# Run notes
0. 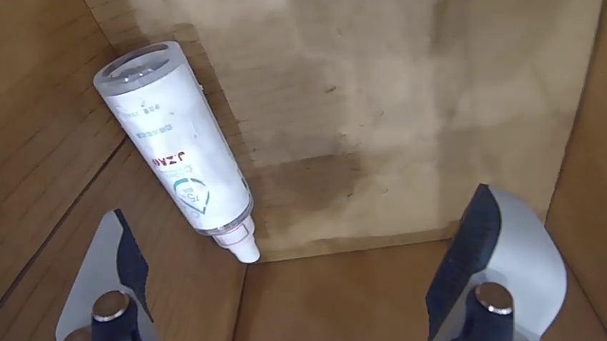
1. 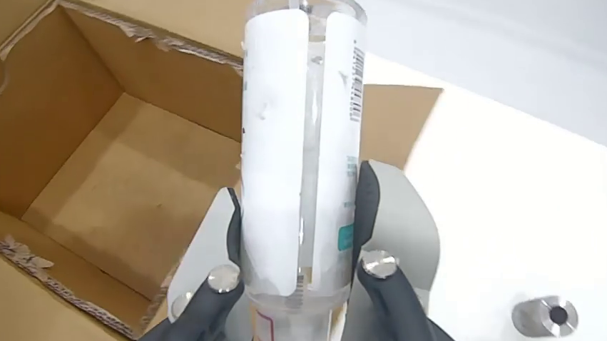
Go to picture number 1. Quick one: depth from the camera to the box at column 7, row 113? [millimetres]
371 mm.

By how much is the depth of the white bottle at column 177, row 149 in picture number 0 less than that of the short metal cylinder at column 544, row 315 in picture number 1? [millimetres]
145 mm.

